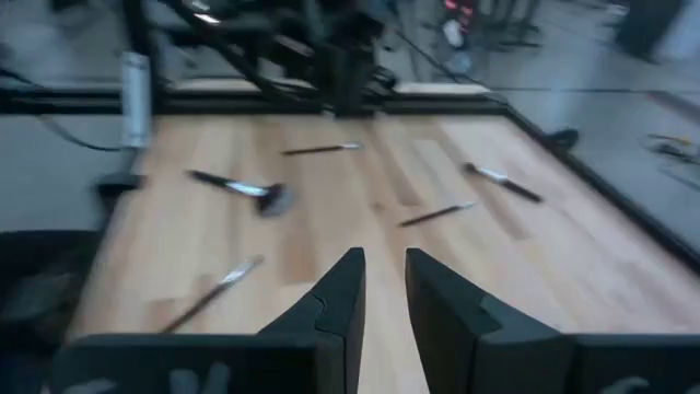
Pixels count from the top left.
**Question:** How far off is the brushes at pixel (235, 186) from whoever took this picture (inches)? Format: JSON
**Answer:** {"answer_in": 19.6}

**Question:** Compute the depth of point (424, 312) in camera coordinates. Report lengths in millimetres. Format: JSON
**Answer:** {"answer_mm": 87}

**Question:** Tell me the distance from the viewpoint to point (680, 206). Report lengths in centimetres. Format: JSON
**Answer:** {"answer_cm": 231.2}

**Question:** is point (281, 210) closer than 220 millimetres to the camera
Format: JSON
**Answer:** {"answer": false}

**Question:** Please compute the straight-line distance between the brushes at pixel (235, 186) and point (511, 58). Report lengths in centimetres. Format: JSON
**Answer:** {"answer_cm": 451.2}

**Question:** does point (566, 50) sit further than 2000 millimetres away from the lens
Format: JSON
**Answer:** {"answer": true}

